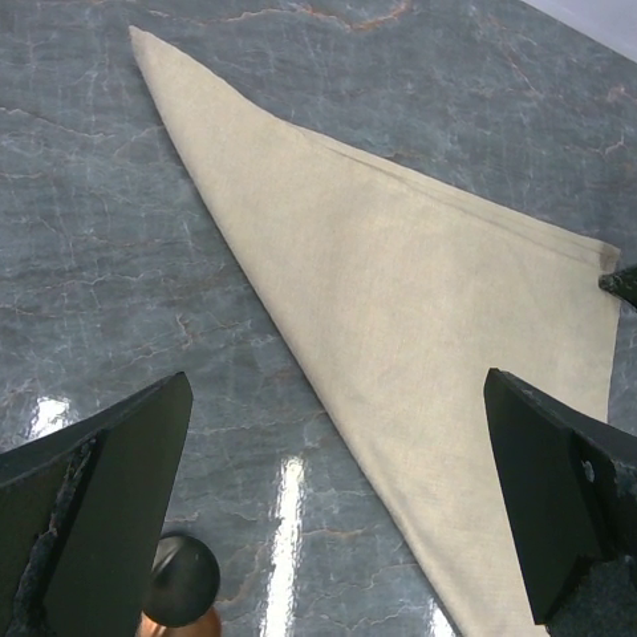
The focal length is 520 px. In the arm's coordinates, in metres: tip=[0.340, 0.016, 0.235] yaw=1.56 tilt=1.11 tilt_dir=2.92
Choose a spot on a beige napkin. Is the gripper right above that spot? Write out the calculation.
Beige napkin: pixel (401, 284)
Spot straight below the gripper: (213, 404)
Gap right in the image ~ 0.145 m
Gap up in the image ~ 0.098 m
Image right, in the arm's axes = (cos(yaw), sin(yaw)) = (cos(1.56), sin(1.56)) = (0.011, 1.000)
Image up, in the arm's axes = (-sin(yaw), cos(yaw)) = (-1.000, 0.011)
Move = gap right * image right + gap up * image up = 0.145 * (0.011, 1.000) + 0.098 * (-1.000, 0.011) = (-0.096, 0.146) m
New position = tip + move = (0.340, 0.016) + (-0.096, 0.146) = (0.244, 0.162) m
Distance to move = sqrt((-0.096)**2 + 0.146**2) = 0.175 m
Lined up (within 0.02 m)? 0.175 >= 0.02, so no
